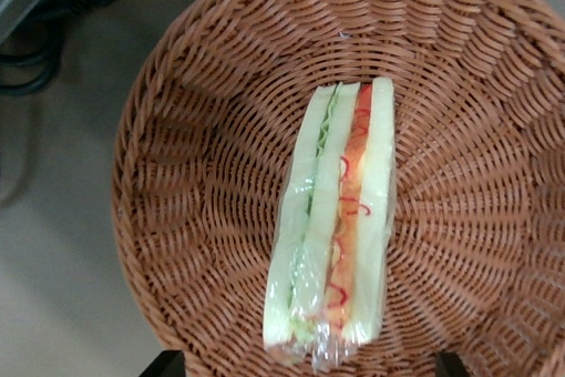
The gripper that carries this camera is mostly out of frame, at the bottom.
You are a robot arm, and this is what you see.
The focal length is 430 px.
How far to the left or right of where the gripper is pointing is the basket near [515, 216], in millimeters? Format: JSON Count right as positive. -> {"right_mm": 117}
How far back from the lens is the basket near [515, 216], in millimeters? Format: JSON -> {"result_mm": 267}
Up-down offset from the TCP line to the basket near [515, 216], per the wrist camera, in millimeters? Format: JSON Use signs: + is down. -> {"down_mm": -41}
